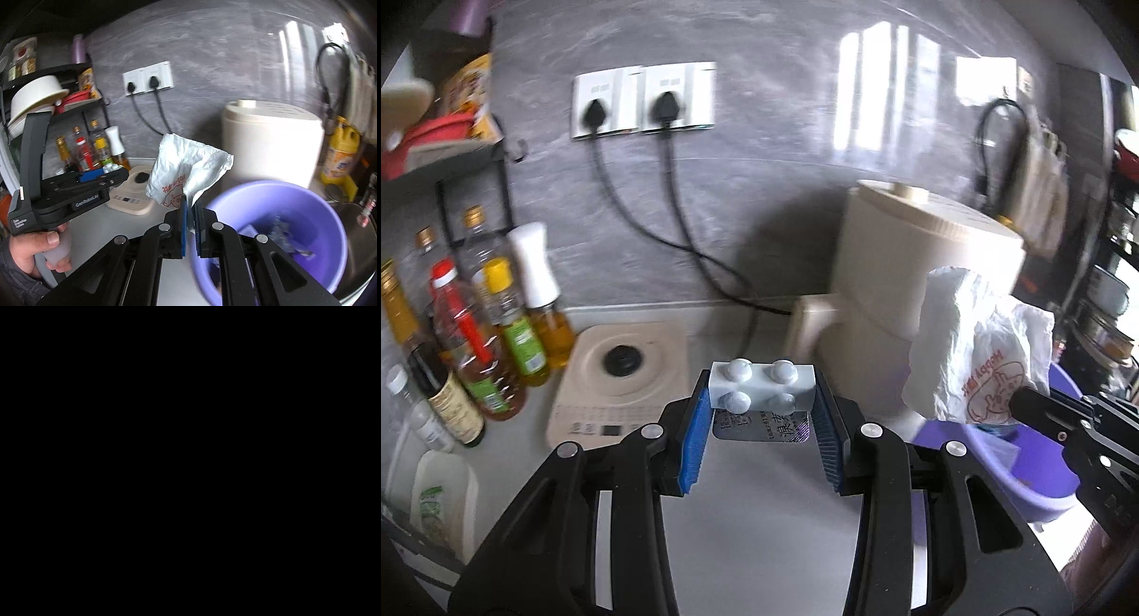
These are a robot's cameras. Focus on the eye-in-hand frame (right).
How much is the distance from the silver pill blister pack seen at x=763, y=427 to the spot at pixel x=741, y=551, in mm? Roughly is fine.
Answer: 190 mm
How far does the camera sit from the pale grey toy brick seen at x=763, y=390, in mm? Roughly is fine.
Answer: 104 mm
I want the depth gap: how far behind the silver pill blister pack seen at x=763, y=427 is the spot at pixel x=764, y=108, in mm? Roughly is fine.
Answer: 190 mm
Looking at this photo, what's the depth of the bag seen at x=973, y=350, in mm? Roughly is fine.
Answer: 109 mm
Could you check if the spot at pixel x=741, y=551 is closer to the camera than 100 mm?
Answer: no
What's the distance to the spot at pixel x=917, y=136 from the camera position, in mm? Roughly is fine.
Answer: 351 mm
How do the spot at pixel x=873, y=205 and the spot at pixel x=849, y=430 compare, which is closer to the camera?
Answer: the spot at pixel x=849, y=430
